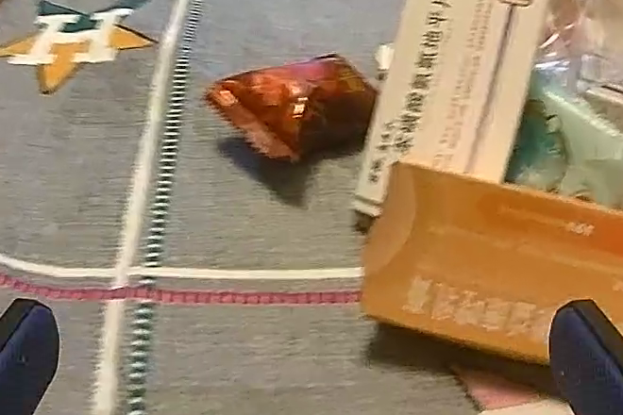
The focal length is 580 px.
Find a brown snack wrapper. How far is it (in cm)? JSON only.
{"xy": [296, 109], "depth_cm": 21.2}
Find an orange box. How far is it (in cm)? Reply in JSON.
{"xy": [475, 263], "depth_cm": 14.8}
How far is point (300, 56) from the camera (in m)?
0.292
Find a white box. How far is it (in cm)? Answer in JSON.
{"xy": [453, 92], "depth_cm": 18.3}
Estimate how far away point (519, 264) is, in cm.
14.5
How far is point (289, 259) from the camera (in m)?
0.194
